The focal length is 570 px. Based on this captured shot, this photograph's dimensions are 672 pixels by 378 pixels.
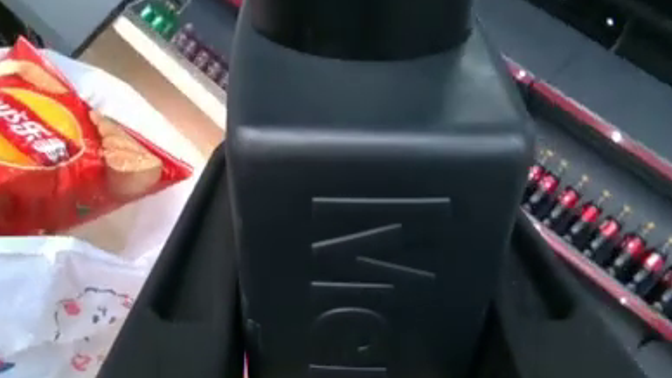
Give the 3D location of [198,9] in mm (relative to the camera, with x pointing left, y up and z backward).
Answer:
(503, 653, -2031)

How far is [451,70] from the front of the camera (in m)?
0.070

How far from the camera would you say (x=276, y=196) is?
0.215 feet

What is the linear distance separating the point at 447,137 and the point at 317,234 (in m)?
0.019

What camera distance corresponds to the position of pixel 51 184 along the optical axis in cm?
33.8

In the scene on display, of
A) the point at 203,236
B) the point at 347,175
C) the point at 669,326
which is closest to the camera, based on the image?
the point at 347,175

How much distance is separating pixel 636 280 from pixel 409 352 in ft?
5.728

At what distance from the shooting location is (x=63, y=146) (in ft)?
1.132

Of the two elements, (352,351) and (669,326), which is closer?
(352,351)

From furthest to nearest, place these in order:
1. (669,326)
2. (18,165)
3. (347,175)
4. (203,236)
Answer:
(669,326) → (18,165) → (203,236) → (347,175)

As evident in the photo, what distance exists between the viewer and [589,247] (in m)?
1.659

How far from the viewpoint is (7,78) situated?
37.7 centimetres

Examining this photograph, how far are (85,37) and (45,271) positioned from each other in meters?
0.444

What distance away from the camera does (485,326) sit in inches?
3.40

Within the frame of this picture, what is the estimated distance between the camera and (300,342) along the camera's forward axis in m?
0.082

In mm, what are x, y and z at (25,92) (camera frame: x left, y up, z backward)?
(209, 64, -367)

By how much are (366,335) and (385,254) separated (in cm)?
1.6

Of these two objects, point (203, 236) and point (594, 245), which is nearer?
point (203, 236)

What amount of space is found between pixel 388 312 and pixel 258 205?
0.082 ft

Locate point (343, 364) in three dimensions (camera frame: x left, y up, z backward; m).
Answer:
(-0.001, -0.026, -0.085)

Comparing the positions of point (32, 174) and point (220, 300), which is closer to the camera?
point (220, 300)

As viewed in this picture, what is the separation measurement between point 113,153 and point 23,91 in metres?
0.074

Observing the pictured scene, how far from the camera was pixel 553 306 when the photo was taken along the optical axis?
8.7cm
